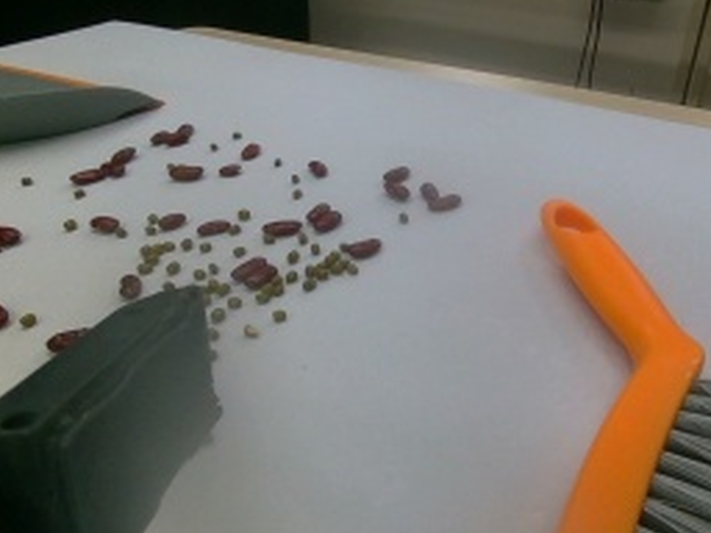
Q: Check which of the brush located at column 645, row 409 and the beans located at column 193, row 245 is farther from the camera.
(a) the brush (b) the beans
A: b
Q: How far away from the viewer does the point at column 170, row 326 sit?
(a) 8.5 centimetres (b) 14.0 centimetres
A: a
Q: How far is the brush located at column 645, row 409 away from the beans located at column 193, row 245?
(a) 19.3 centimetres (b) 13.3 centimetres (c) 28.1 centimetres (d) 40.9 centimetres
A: a
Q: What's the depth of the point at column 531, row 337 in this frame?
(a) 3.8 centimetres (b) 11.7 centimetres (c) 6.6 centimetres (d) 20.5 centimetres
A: d
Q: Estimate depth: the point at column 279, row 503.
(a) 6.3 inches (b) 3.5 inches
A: a
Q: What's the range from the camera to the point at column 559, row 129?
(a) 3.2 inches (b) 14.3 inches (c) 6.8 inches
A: b
